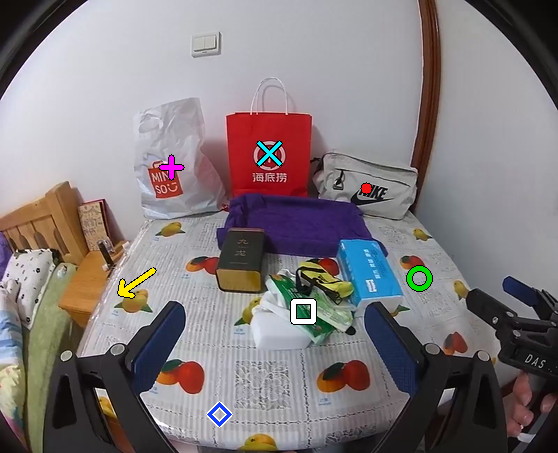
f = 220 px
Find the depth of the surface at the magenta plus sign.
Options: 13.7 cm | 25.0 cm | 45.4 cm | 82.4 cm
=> 45.4 cm
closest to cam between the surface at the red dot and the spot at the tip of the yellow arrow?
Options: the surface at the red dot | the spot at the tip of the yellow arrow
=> the spot at the tip of the yellow arrow
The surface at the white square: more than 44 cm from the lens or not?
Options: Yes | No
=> No
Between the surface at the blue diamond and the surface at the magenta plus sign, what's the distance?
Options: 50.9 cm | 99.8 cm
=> 50.9 cm
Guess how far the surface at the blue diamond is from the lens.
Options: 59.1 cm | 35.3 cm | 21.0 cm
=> 21.0 cm
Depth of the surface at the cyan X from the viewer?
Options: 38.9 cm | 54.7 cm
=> 54.7 cm
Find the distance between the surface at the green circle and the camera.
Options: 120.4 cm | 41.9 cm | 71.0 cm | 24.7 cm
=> 41.9 cm
